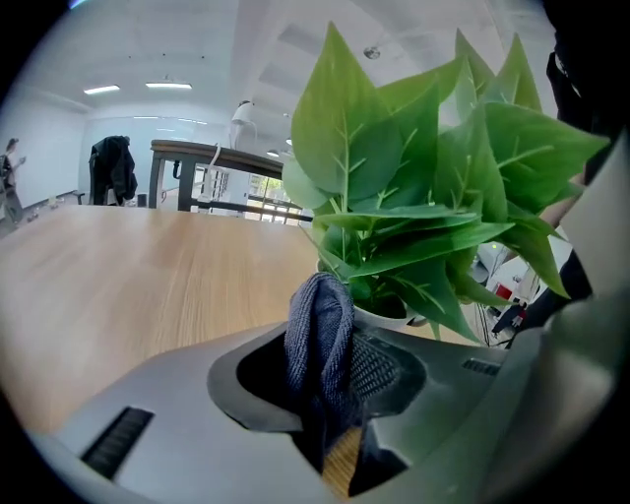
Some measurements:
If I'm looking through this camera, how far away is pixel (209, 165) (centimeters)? Approximately 48.5 centimeters.
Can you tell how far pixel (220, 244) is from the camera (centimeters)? Approximately 30.8 centimeters.
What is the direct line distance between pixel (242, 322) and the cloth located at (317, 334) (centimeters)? Approximately 11.4 centimeters.
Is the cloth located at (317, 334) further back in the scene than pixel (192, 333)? No.
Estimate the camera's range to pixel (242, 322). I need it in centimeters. Approximately 15.6 centimeters.
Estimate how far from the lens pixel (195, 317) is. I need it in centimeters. Approximately 13.6 centimeters.
